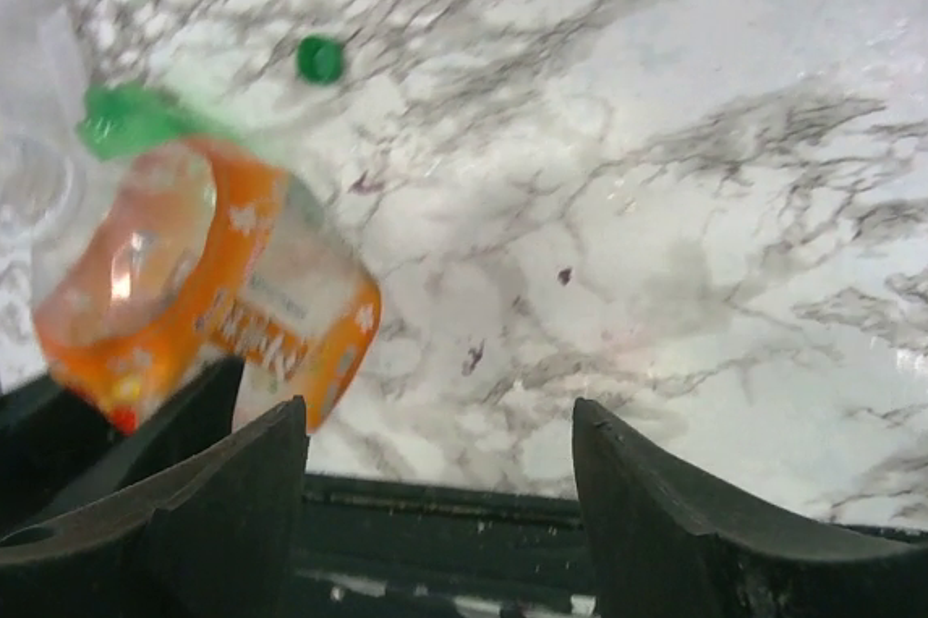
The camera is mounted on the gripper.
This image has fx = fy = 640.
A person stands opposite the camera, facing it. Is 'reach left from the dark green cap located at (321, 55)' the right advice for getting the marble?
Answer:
yes
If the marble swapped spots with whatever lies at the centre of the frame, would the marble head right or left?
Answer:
left
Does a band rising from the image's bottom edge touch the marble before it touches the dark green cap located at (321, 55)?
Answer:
yes
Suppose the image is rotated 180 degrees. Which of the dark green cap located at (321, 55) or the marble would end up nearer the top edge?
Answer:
the marble
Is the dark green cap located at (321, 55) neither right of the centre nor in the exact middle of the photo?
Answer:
yes
